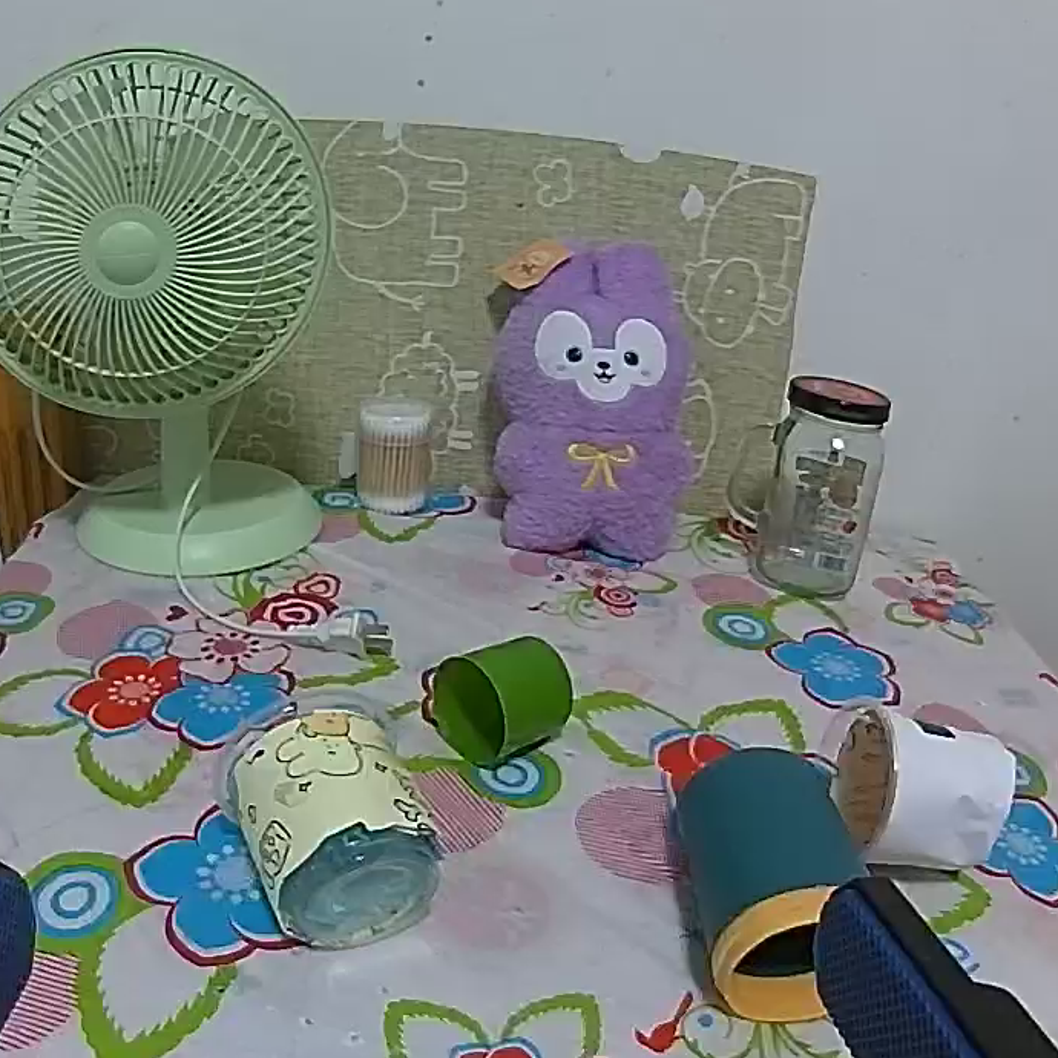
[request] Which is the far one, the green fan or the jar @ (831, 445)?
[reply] The farther one is the jar.
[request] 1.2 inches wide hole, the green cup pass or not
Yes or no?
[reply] No
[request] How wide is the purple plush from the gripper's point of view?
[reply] I'd say 4.9 inches.
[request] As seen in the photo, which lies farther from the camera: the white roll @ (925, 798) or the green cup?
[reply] I think the green cup.
